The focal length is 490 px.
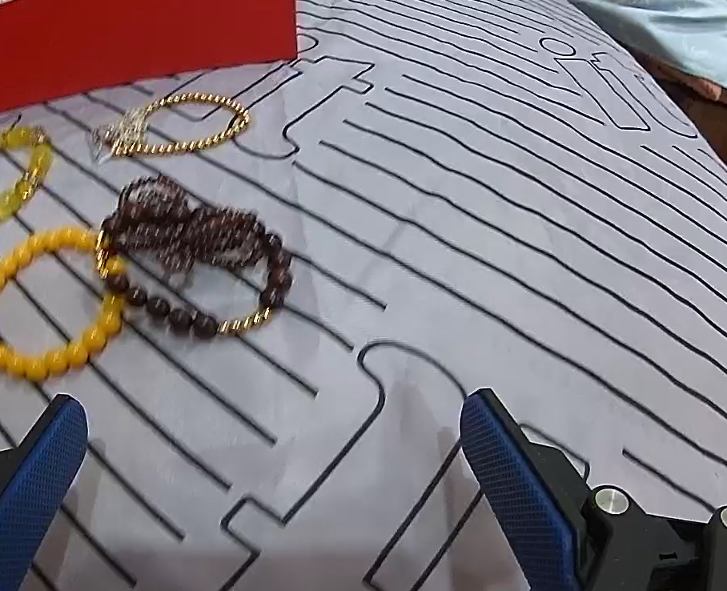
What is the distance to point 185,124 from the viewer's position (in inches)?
8.25

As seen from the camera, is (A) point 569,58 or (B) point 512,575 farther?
(A) point 569,58

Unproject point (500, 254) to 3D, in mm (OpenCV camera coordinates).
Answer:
(51, -14, 178)

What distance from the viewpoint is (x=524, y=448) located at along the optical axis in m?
0.09

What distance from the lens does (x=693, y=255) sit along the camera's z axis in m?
0.19

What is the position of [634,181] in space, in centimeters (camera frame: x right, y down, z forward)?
(13.4, -5.2, 21.1)

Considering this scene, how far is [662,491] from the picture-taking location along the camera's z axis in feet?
0.43

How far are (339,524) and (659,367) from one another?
122 mm

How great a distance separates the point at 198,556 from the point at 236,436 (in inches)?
1.41

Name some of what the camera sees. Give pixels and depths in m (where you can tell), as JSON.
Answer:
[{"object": "open red box", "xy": [111, 23], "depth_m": 0.192}, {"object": "gold chain", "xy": [224, 127]}, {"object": "clear yellow ring", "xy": [31, 175]}, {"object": "orange-yellow bead ring", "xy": [7, 344]}]

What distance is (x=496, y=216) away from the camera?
18.9cm

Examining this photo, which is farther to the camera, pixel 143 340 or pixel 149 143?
pixel 149 143

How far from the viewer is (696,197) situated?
8.33 inches

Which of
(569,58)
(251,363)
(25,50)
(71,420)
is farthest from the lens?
(569,58)

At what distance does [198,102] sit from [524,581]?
236 millimetres

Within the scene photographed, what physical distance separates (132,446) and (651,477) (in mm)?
159

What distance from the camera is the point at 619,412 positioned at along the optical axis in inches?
5.71

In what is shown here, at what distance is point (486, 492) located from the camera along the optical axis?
10.5cm
